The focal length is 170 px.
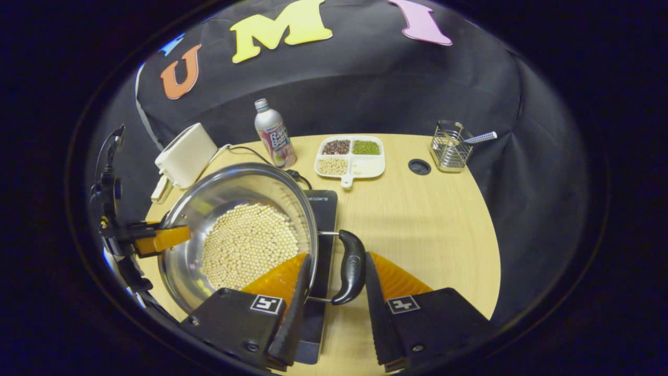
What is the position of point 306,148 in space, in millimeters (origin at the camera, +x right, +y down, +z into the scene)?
(-83, -141, 457)

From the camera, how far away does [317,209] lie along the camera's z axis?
0.261 meters

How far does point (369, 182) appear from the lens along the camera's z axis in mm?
339

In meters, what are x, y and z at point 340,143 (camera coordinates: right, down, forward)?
(0.014, -0.145, 0.426)

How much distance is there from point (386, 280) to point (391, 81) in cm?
55.8

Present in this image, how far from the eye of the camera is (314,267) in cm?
12.9

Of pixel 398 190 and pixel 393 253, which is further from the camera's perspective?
pixel 398 190

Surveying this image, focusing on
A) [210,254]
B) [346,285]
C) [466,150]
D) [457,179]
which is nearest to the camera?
[346,285]

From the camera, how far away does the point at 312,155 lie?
42.9cm

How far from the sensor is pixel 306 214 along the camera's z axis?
16.0 centimetres

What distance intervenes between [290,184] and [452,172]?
1.148 ft

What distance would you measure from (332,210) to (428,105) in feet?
1.670

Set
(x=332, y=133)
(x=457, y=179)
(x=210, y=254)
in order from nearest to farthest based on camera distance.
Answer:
(x=210, y=254) → (x=457, y=179) → (x=332, y=133)

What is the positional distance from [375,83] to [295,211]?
0.487 meters

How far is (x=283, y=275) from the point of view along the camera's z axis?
0.348 feet

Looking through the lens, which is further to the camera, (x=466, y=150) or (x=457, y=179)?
(x=457, y=179)

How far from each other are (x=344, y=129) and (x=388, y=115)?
0.557 ft

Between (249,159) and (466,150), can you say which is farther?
(249,159)

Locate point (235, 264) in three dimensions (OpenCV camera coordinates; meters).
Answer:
(-0.140, 0.115, 0.186)

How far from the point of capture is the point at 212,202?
0.755 ft

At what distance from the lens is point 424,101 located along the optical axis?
41.8 centimetres

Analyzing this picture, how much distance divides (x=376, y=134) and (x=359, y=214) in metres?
0.289

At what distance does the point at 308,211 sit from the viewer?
161mm
